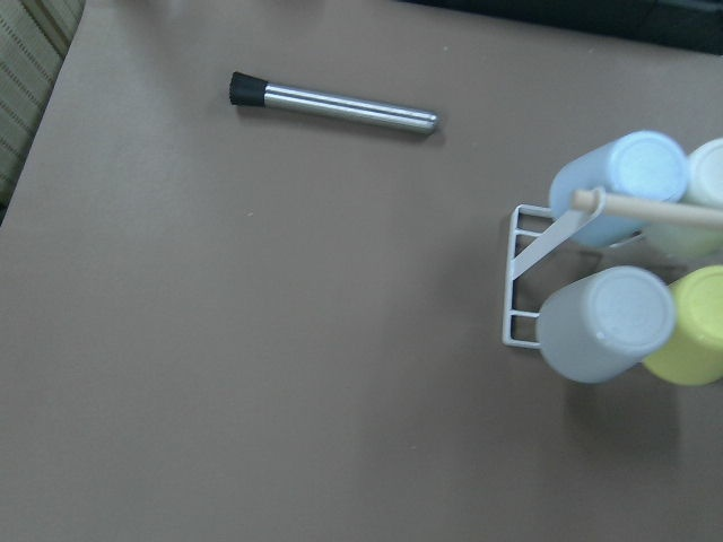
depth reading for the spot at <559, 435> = 0.502 metres.
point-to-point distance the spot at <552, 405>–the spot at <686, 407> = 0.135 metres.
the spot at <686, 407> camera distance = 0.517 metres.
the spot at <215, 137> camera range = 0.575 metres.
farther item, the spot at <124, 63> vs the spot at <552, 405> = The spot at <124, 63>.
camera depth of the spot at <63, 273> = 0.519 metres.
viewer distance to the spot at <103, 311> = 0.510 metres.
